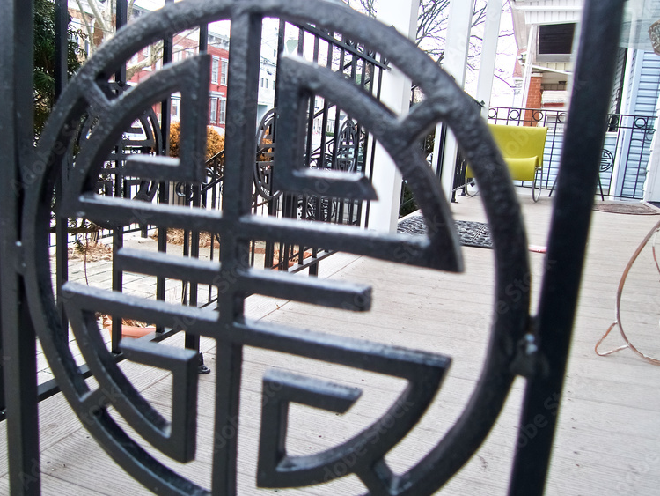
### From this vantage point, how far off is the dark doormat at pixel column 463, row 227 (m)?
Approximately 4.27 metres.

